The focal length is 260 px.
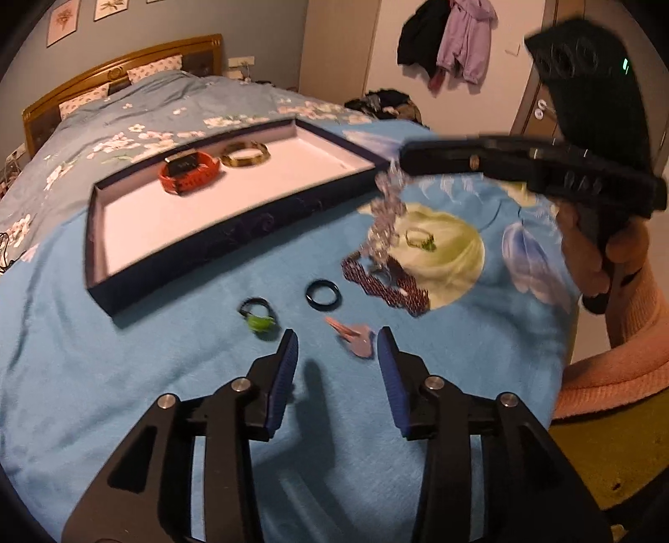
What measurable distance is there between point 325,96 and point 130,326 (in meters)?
2.50

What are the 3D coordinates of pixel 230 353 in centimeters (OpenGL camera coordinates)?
(-6.1, -4.7, -13.2)

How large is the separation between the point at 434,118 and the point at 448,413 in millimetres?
1836

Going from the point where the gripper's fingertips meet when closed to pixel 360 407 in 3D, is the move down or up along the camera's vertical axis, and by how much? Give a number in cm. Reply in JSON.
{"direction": "down", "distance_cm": 3.8}

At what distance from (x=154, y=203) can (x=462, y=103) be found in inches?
67.09

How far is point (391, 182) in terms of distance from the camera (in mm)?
146

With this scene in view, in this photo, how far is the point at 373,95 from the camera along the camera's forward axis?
1455 millimetres

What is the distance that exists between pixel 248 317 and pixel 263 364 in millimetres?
56

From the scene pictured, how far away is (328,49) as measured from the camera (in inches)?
65.58

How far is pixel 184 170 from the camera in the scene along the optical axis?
0.25 m

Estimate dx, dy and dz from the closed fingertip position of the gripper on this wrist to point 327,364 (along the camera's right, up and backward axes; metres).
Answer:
(-0.005, -0.018, -0.007)

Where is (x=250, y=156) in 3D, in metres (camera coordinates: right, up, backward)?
(-0.100, 0.131, -0.267)

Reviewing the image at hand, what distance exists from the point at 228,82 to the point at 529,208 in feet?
5.58

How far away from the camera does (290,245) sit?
0.20m

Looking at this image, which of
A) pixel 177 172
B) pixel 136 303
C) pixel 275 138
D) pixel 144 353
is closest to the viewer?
pixel 144 353

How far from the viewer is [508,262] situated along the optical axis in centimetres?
21.9

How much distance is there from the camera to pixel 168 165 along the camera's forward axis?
0.757 feet

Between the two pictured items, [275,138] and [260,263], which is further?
[275,138]

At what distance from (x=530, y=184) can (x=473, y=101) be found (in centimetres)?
164.1

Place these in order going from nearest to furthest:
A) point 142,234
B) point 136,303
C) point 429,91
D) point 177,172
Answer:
point 136,303
point 142,234
point 177,172
point 429,91

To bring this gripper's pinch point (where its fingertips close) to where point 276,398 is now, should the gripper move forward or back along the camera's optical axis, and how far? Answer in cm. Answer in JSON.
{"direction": "back", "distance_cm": 5.6}

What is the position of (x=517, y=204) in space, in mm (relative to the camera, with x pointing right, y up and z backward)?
(277, 100, -317)

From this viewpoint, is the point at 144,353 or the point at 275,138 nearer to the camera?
the point at 144,353

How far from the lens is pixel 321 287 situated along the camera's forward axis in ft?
0.57

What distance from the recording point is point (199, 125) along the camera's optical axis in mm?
654

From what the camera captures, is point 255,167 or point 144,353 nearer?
point 144,353

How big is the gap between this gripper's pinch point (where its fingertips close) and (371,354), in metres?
0.03
